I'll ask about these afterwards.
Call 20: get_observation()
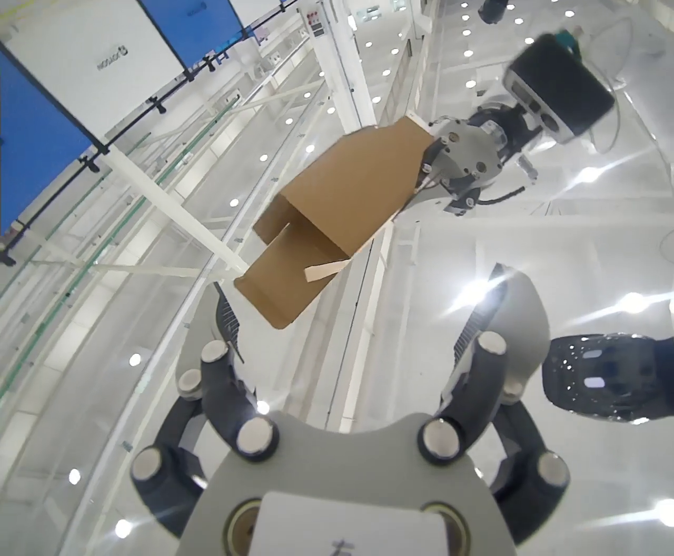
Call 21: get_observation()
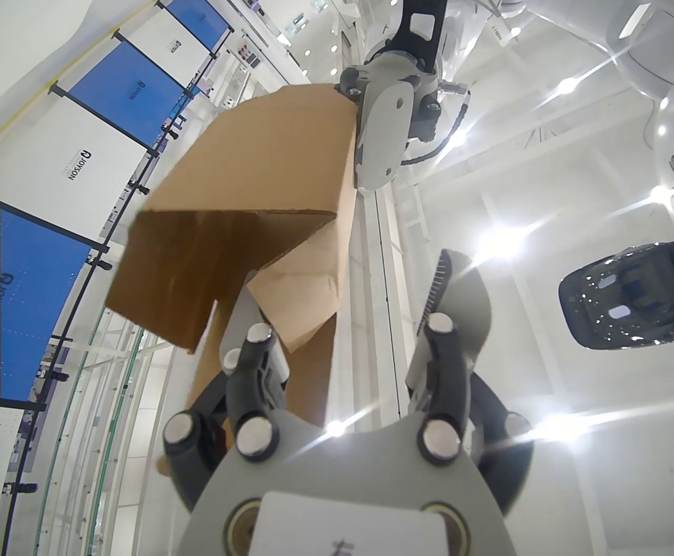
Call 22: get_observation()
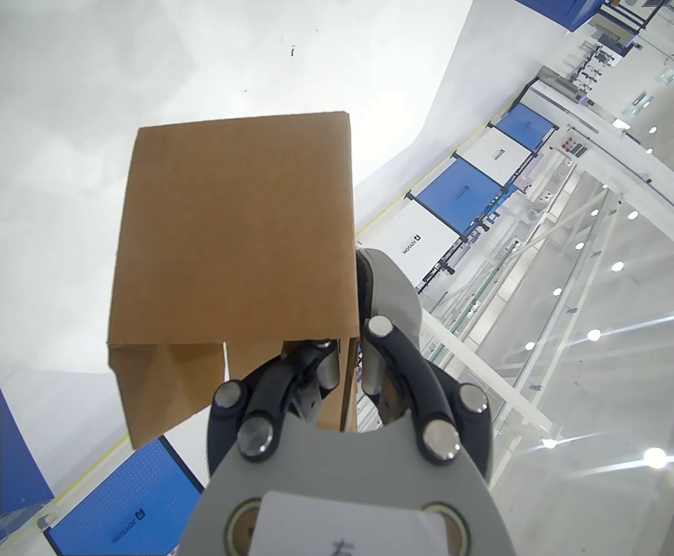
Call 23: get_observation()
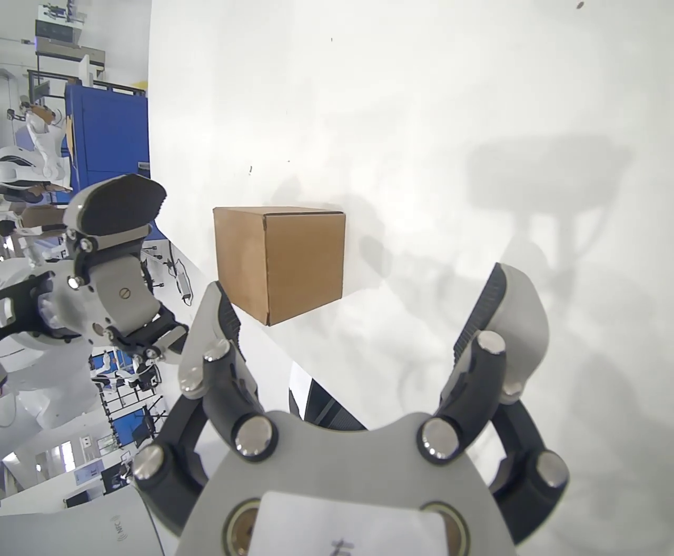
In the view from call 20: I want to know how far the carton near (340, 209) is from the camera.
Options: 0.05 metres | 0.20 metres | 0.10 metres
0.20 metres
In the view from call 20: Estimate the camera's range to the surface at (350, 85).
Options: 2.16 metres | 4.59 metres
4.59 metres
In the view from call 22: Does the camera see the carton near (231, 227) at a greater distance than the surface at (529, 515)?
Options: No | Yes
No
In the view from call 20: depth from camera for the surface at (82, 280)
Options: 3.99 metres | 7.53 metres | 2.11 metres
3.99 metres
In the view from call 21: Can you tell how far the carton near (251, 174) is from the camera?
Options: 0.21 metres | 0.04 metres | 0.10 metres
0.10 metres
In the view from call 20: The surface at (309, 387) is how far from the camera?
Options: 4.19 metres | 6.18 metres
4.19 metres
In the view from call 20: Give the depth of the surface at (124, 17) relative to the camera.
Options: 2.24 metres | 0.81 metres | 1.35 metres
2.24 metres
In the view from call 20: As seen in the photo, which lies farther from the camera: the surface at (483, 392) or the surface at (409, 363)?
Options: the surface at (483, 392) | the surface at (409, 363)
the surface at (409, 363)
